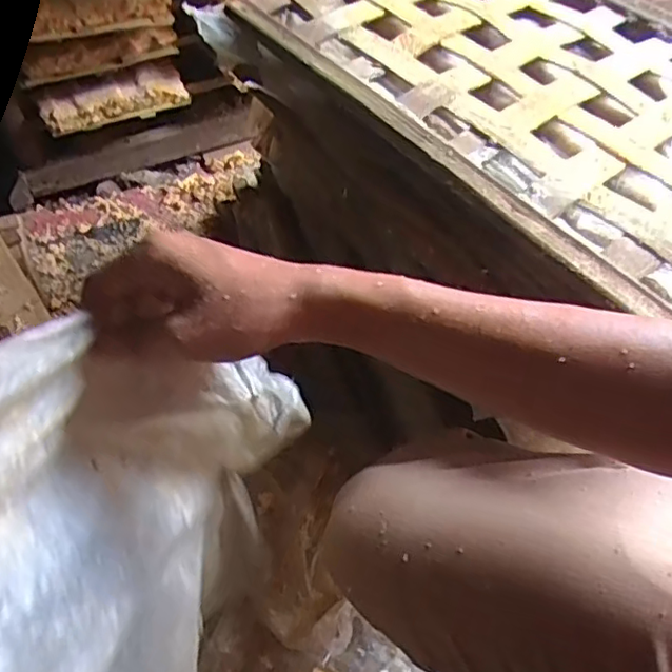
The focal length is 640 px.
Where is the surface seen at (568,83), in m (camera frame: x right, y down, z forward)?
(0.206, -0.224, 0.571)

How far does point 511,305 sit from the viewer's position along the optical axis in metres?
0.337

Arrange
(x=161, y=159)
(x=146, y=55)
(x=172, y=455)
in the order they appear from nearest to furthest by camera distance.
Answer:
(x=172, y=455) → (x=146, y=55) → (x=161, y=159)

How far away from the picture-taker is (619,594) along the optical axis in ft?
1.240

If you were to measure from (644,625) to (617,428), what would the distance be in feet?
0.419

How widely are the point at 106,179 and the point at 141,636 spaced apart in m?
0.989

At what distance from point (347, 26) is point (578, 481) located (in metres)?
0.494

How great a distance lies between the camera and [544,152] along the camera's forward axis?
1.646ft

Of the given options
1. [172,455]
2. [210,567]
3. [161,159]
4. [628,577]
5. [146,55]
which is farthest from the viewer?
[161,159]

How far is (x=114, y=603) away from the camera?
13.60 inches

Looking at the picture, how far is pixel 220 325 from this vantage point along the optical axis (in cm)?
33.0

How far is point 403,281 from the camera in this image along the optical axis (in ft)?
1.110

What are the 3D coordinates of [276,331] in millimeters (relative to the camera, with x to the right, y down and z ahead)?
(-31, -2, 337)

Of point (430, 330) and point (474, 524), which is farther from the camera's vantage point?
point (474, 524)

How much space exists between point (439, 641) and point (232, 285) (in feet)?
0.864

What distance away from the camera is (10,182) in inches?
44.26

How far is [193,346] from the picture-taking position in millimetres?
333

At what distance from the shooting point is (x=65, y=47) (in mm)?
1029

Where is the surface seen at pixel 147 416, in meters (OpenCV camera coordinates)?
(-0.116, 0.050, 0.397)

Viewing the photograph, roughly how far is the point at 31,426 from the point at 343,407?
414mm

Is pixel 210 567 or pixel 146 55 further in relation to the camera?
pixel 146 55

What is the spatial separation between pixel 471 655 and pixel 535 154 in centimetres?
36.4

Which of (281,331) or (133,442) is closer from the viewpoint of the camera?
(281,331)
